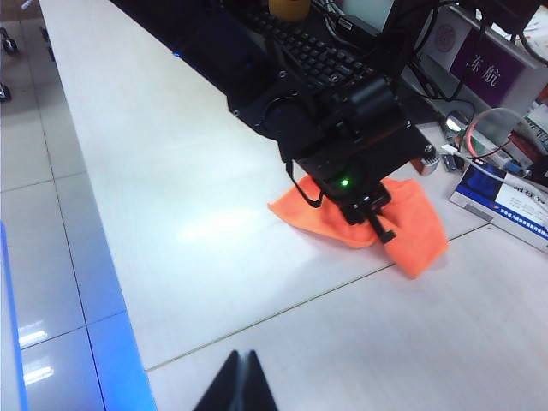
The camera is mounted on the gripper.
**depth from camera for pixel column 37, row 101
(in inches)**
That's 72 inches.

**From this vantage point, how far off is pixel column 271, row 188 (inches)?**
About 22 inches from the camera.

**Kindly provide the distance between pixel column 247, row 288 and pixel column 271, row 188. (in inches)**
Somewhere around 6 inches.

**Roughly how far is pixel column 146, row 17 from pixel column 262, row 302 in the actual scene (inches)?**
Best guess: 12 inches.

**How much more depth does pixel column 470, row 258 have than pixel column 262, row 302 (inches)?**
Pixel column 470, row 258 sits 3 inches further back.

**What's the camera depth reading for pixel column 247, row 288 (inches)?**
Close to 18 inches.

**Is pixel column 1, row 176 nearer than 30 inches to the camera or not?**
Nope

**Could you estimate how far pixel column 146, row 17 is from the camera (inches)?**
I'd estimate 10 inches.

